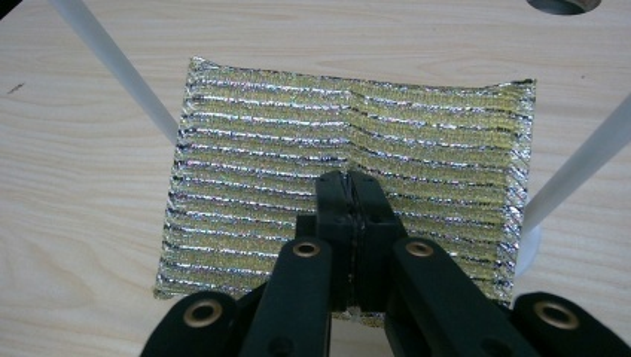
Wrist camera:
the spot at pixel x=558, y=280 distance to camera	146 mm
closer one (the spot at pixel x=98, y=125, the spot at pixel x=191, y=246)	the spot at pixel x=191, y=246
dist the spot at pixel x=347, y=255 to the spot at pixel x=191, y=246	66 mm
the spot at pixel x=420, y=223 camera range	106 mm
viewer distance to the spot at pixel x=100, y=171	223 mm
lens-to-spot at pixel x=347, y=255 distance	78 mm
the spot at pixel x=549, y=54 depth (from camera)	216 mm
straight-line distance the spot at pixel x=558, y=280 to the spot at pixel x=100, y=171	276 mm
